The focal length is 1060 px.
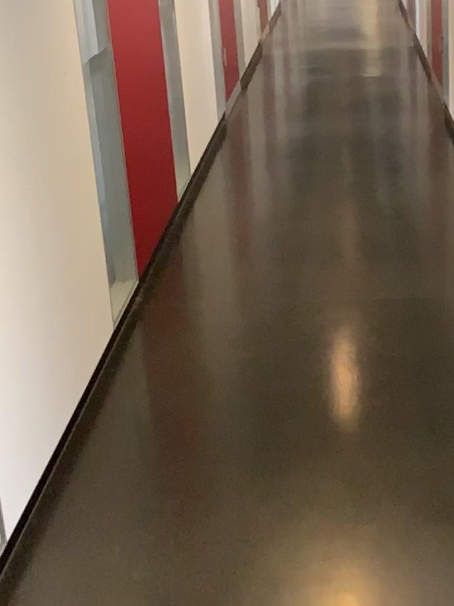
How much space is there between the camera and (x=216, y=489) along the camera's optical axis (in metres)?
2.92

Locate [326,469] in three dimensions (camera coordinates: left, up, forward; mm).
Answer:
(-277, -458, 2976)

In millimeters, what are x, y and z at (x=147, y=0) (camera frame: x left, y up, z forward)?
(352, 1326, 4581)

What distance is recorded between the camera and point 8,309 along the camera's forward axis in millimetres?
2666

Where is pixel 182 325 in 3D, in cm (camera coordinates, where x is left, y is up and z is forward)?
(17, -8, 400)

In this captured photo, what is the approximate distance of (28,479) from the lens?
2849 mm

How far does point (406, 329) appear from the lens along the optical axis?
12.4ft

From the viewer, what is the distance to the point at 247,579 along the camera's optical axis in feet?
8.39

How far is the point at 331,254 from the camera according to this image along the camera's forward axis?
179 inches

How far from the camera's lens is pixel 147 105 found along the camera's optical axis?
15.1 ft

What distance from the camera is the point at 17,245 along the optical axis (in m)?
2.76

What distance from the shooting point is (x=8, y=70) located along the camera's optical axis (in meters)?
2.69
